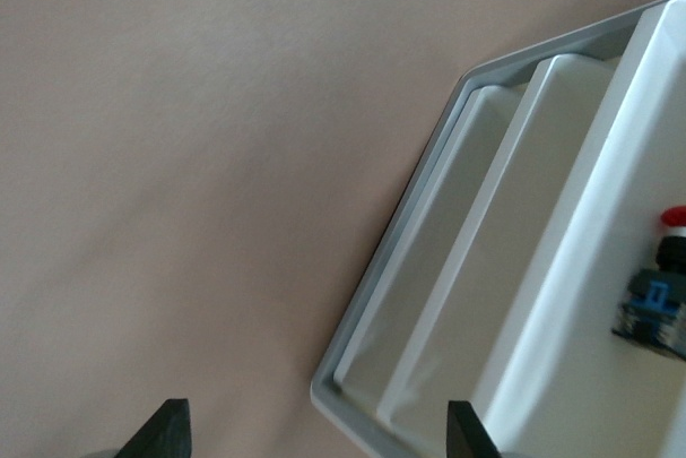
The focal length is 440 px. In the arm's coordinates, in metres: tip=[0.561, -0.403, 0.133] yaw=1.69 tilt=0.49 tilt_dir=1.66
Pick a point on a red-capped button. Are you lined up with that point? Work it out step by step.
Red-capped button: pixel (683, 215)
Where the gripper would land: (228, 336)
Error right in the picture ~ 0.200 m
Error up in the picture ~ 0.074 m
Picture right, in the arm's axes = (cos(yaw), sin(yaw)) = (cos(1.69), sin(1.69)) = (-0.119, 0.993)
Picture up, in the arm's axes = (-sin(yaw), cos(yaw)) = (-0.993, -0.119)
Move = error right * picture right + error up * picture up = 0.200 * (-0.119, 0.993) + 0.074 * (-0.993, -0.119) = (-0.097, 0.190) m
Target = tip + move = (0.561, -0.403) + (-0.097, 0.190) = (0.464, -0.213) m
Distance to move = sqrt((-0.097)**2 + 0.190**2) = 0.213 m
Lined up (within 0.02 m)? 0.213 >= 0.02, so no
